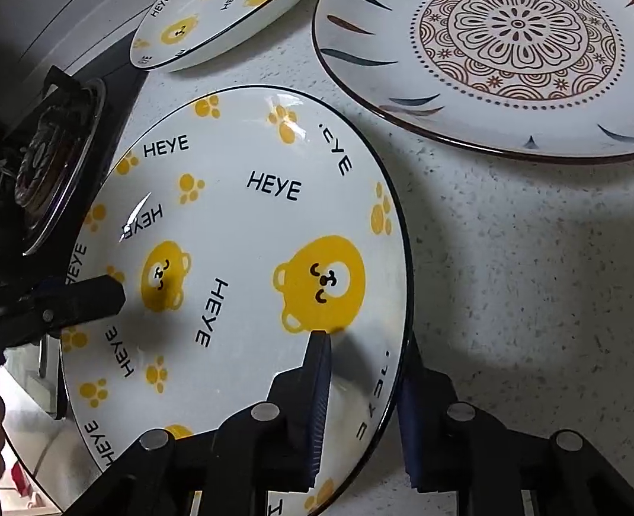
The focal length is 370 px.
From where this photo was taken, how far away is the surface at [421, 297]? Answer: About 120 millimeters
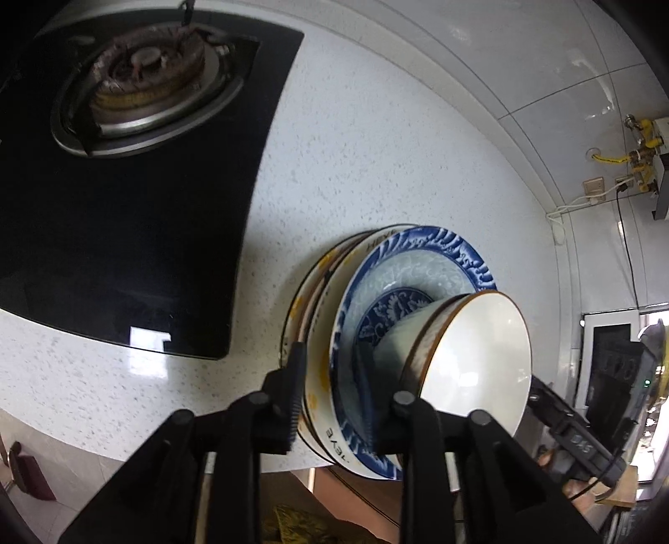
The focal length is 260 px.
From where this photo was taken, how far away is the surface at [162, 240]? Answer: About 155 millimeters
